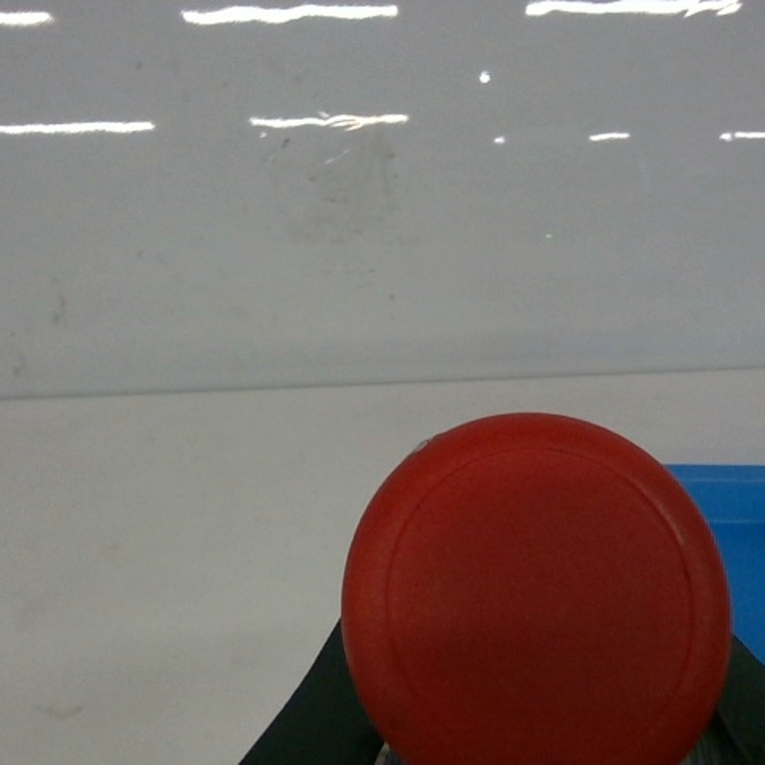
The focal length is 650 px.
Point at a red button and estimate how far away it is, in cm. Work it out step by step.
Position in the image: (536, 603)
Edge pixels: (343, 588), (729, 588)
Apparent size = 729 − 343 = 386 px
True size ≈ 3.8 cm
Depth = focal length × true size / apparent size = 650 × 3.8 / 386 = 6.4 cm
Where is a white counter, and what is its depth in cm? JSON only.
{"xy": [136, 528], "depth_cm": 42.2}
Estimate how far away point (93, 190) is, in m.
0.470
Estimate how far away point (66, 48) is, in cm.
43.0
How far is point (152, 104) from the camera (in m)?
0.447
